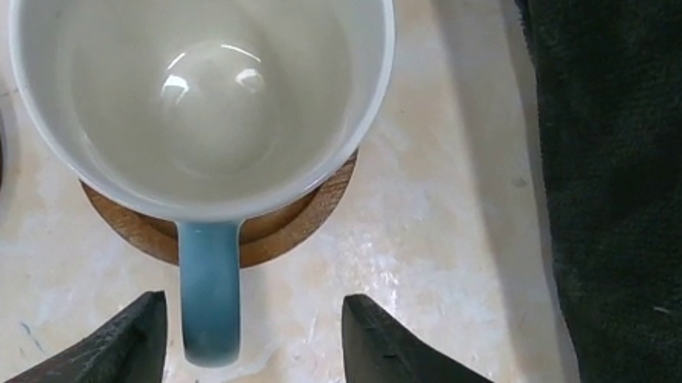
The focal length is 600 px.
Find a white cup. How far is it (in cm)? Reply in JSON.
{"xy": [203, 28], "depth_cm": 20.2}
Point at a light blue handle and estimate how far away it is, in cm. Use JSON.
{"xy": [206, 244], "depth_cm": 12.9}
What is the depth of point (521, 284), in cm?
24.2
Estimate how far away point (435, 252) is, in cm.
24.1
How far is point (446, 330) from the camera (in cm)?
24.1
